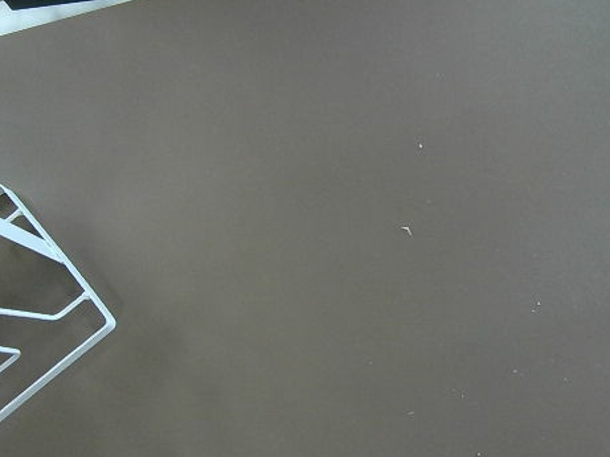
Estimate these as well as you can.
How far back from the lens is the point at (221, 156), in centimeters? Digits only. 44.9
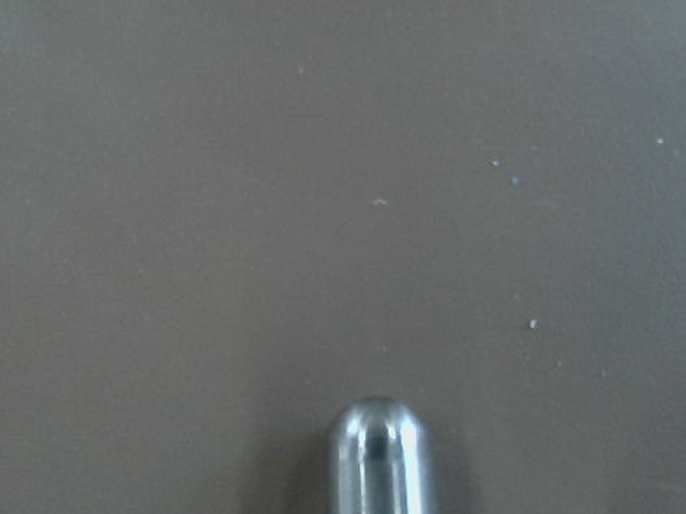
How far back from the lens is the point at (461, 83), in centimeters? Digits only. 18.0
